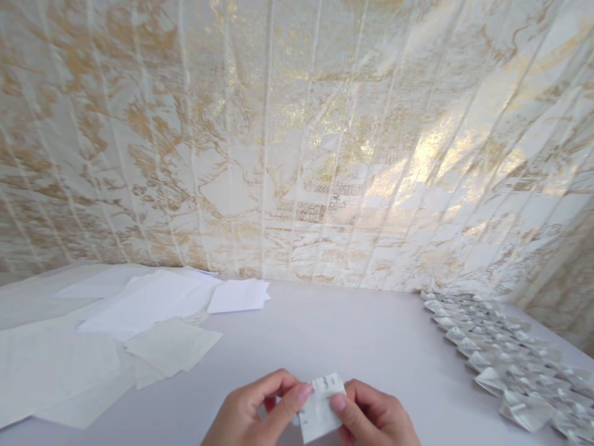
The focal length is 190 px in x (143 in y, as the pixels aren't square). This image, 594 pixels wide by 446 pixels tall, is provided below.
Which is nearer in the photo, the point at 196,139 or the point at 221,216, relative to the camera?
the point at 196,139

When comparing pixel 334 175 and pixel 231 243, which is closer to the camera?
pixel 334 175

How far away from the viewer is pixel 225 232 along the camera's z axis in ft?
1.550

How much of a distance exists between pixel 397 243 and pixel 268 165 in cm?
36.4

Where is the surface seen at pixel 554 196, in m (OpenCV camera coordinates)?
(0.586, -0.080, 0.347)

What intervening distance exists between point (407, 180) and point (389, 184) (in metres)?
0.037

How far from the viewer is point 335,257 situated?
474 millimetres

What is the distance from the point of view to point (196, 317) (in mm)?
405

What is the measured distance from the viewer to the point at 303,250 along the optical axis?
0.471 metres

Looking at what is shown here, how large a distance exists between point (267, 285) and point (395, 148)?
492mm

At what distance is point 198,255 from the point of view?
0.530 m

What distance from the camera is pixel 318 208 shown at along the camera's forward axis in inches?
15.80

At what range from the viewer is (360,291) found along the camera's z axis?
20.43 inches

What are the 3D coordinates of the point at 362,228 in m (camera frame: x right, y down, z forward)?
(0.148, 0.015, 0.416)

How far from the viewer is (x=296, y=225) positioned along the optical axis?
0.431m

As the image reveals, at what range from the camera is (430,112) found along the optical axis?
11.48 inches

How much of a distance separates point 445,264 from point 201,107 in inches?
27.18

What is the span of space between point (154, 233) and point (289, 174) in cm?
36.5

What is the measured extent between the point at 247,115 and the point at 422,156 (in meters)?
0.319

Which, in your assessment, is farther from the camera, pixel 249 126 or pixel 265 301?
pixel 265 301

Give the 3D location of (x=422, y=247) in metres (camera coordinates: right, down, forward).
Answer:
(0.315, 0.082, 0.436)
